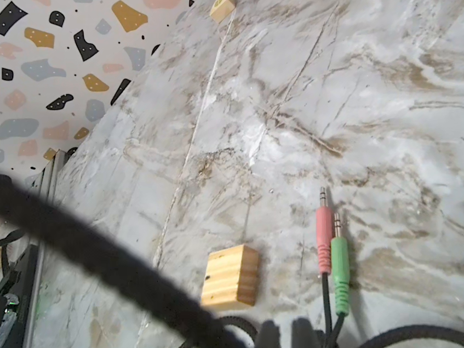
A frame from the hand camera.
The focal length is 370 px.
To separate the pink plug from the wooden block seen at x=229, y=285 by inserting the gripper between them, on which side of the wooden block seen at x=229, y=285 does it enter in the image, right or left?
Right.

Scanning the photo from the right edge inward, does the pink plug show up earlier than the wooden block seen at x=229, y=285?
Yes.

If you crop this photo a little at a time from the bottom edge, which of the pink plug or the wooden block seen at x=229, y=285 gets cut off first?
The wooden block.

